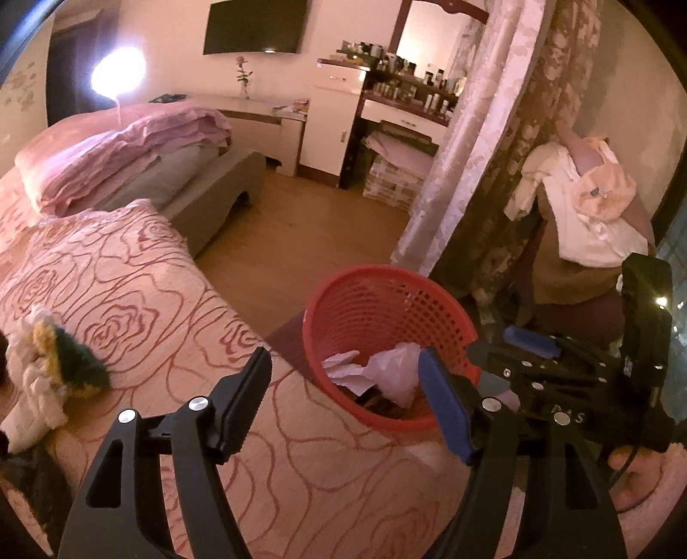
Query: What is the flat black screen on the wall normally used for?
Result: Watching TV shows and videos
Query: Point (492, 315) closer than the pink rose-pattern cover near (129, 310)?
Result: No.
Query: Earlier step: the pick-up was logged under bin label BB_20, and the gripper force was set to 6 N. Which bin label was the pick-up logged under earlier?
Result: The pick-up was logged under bin label BB_20.
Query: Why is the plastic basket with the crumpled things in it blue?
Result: It's red, not blue.
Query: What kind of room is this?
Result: Bedroom
